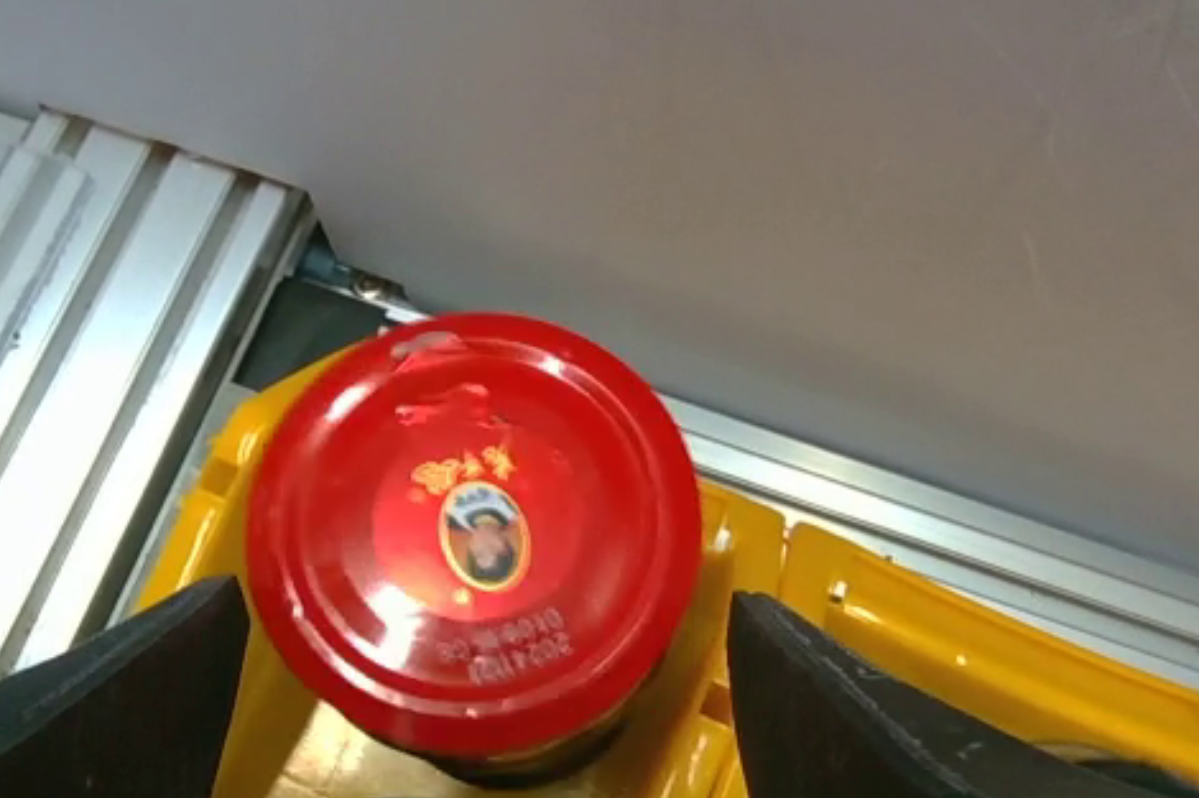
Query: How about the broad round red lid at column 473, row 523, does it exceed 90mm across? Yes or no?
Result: no
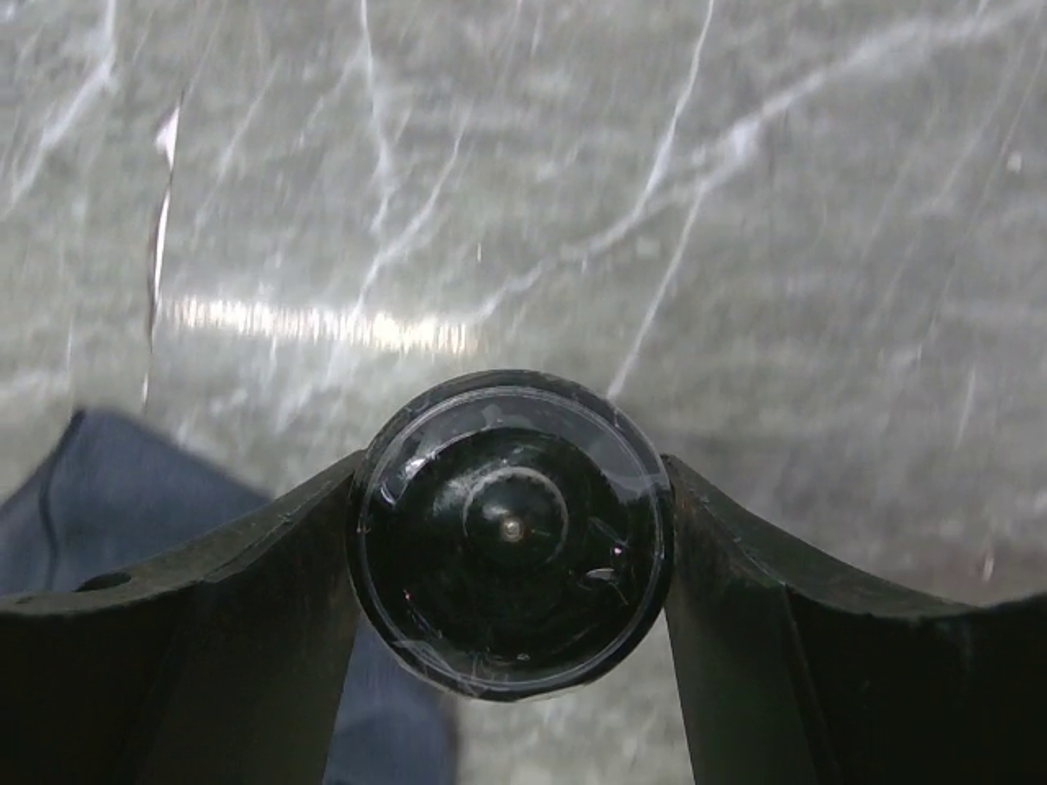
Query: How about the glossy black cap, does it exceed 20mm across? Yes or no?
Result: yes
